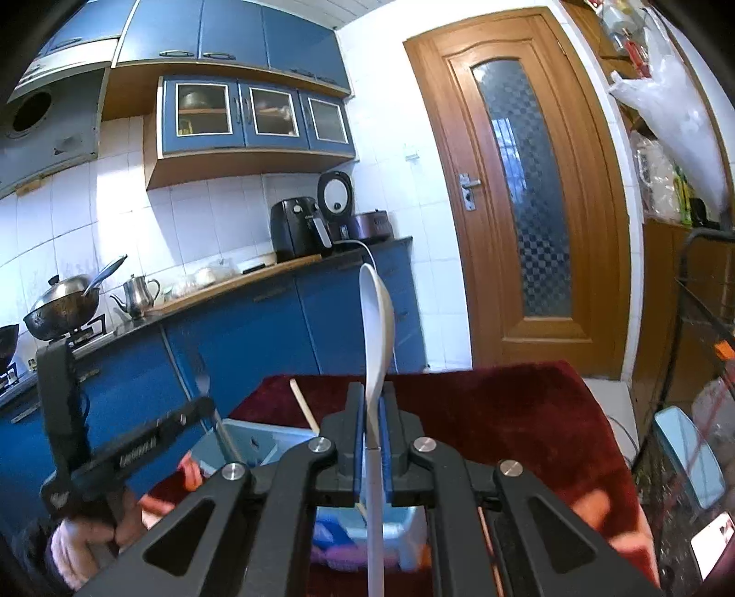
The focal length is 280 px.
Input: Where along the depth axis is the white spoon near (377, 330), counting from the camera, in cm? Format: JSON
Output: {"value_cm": 12.6}
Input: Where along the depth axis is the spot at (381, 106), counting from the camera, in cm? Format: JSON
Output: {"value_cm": 123.4}
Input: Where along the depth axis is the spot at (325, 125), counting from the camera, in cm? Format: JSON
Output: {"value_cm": 123.6}
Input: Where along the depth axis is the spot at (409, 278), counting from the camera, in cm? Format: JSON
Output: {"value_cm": 149.6}
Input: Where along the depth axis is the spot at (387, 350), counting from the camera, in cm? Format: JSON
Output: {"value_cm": 12.0}
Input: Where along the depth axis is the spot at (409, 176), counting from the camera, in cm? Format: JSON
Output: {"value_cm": 133.2}
